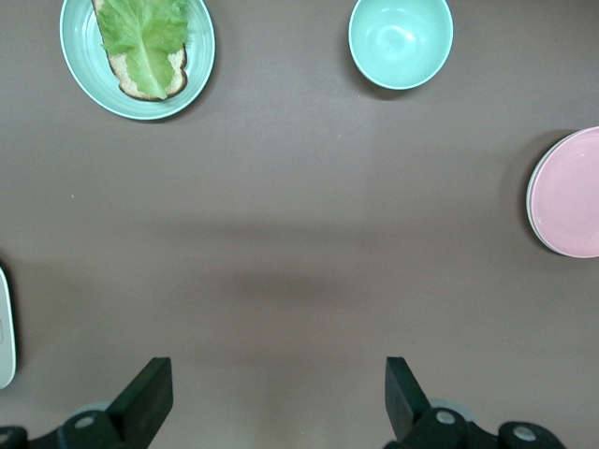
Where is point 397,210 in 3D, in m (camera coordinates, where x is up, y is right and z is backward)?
(0.028, 0.145, -0.554)

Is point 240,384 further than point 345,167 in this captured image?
Yes

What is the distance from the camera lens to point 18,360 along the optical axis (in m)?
0.58

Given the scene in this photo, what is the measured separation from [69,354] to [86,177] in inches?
11.46

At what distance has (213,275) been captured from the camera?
0.56 m

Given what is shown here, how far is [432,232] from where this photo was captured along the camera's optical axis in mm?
564

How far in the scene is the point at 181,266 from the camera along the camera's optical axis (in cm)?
56.0

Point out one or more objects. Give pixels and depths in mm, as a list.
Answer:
- pink plate (571, 193): 552 mm

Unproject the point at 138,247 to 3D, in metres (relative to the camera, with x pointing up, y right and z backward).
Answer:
(-0.029, -0.251, -0.552)

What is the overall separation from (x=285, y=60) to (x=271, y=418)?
575mm

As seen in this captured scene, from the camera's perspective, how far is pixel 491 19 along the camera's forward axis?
50.5 cm

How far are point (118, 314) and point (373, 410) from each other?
1.494 feet

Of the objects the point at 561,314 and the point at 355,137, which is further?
the point at 561,314

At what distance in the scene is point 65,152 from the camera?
1.704 ft

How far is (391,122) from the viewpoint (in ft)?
1.73

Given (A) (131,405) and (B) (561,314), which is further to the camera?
(B) (561,314)

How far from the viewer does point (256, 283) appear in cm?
56.9

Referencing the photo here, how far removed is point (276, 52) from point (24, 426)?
728mm
